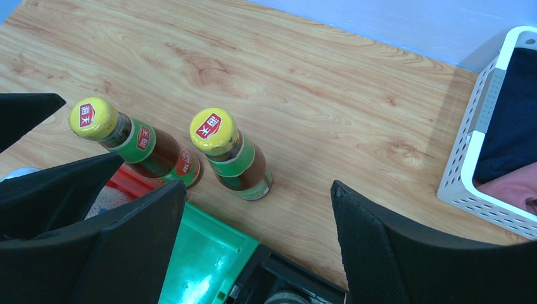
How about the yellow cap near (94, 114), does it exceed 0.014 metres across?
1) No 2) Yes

2) Yes

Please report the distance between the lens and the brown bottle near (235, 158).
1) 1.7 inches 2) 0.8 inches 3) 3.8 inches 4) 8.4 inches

4) 8.4 inches

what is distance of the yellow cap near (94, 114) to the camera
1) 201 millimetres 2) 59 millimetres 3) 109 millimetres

1) 201 millimetres

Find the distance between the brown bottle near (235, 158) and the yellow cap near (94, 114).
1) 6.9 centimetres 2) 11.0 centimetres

2) 11.0 centimetres

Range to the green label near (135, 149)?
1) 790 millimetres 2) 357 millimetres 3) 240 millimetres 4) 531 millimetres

3) 240 millimetres

